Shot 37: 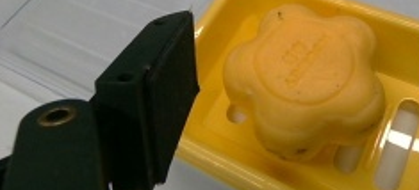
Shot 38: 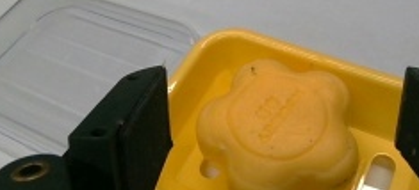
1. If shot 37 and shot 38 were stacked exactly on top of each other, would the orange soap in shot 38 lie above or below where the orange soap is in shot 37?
below
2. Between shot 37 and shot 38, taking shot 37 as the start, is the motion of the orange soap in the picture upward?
no
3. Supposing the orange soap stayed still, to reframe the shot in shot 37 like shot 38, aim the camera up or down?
up
